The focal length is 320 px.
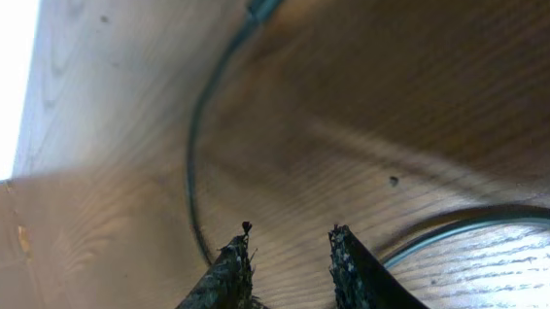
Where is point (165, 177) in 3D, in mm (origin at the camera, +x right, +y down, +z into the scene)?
(-95, 20, 276)

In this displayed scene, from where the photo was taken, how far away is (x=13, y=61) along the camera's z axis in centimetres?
52.4

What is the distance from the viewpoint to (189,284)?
278 millimetres

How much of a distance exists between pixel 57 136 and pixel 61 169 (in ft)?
0.174

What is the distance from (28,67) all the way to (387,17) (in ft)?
2.057

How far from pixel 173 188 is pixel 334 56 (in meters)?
0.183

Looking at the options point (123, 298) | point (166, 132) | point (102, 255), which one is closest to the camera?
point (166, 132)

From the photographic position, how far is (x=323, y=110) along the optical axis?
6.23 inches

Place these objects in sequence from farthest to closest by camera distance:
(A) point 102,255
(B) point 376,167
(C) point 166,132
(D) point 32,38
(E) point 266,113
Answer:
1. (D) point 32,38
2. (A) point 102,255
3. (C) point 166,132
4. (E) point 266,113
5. (B) point 376,167

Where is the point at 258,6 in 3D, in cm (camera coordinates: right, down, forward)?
(-0.9, -8.3, 17.5)

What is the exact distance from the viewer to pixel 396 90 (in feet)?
0.434

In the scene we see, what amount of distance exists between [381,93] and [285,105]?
56 mm

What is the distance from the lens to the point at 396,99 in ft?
0.437

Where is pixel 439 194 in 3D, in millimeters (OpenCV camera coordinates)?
(67, 16, 127)

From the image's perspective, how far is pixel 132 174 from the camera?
32.0cm

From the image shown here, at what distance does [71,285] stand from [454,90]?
66.4 centimetres

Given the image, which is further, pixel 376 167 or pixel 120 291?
pixel 120 291

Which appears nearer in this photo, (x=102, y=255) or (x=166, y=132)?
(x=166, y=132)

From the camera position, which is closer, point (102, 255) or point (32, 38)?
point (102, 255)

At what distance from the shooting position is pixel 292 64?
0.167m

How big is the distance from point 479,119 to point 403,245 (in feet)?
0.206

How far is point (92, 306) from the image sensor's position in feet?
1.618

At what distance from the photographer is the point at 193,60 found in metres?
0.223
